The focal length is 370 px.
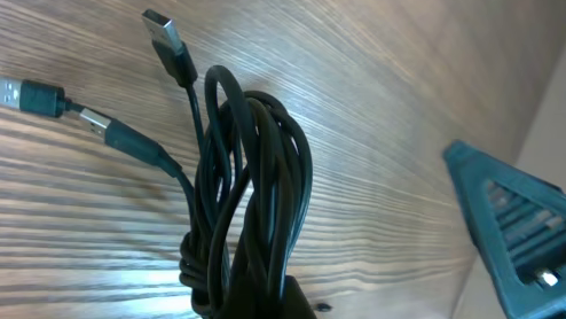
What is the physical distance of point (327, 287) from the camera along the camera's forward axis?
1.423ft

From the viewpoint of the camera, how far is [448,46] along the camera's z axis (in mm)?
461

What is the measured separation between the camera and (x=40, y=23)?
0.558 ft

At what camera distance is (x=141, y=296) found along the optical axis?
257 mm

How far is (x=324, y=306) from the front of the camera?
446 millimetres

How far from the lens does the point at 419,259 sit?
62.2 cm

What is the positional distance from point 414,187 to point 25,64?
467 millimetres

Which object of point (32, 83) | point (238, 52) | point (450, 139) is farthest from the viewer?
point (450, 139)

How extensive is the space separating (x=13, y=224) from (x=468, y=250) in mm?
840

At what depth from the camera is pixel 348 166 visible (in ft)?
1.279

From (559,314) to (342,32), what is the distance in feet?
0.799

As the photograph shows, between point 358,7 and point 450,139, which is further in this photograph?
point 450,139

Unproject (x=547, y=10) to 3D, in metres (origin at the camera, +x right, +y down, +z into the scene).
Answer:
(0.472, -0.266, 0.679)

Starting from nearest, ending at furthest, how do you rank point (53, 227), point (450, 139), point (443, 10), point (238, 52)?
1. point (53, 227)
2. point (238, 52)
3. point (443, 10)
4. point (450, 139)

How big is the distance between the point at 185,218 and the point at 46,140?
0.347ft

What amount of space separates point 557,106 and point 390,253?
23.30 inches

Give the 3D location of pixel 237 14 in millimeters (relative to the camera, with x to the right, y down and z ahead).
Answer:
(-30, -95, 243)

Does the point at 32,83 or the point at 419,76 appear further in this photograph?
the point at 419,76

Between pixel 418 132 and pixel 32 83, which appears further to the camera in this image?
pixel 418 132

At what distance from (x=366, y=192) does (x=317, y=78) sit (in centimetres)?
17.0

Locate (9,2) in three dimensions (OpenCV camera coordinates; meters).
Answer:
(-0.122, -0.070, 0.160)

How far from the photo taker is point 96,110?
0.652ft

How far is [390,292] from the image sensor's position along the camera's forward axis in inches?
22.58
